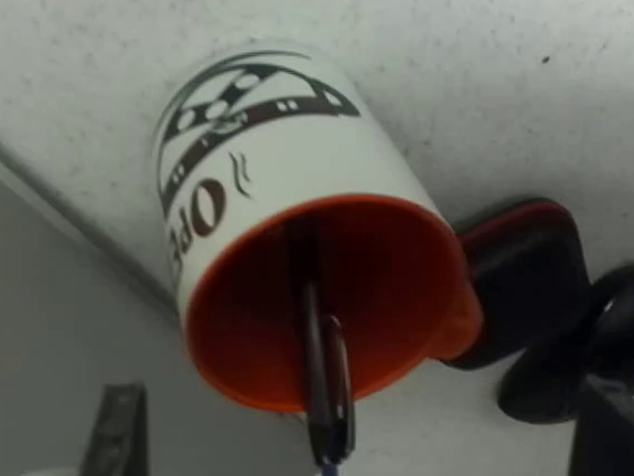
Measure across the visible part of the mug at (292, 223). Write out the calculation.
True size ≈ 7.5 cm
Opposite edges: (167, 260), (422, 186)
Size in the image = √((422 - 167)² + (260 - 186)²) = 266 px
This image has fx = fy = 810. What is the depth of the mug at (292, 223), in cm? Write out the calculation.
Depth = focal length · true size / size in the image = 810 · 7.5 / 266 = 22.8 cm
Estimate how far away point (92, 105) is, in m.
0.28
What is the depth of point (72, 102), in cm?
28.3
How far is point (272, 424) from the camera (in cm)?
38.8
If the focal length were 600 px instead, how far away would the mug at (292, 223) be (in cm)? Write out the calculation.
Depth = focal length · true size / size in the image = 600 · 7.5 / 266 = 16.9 cm
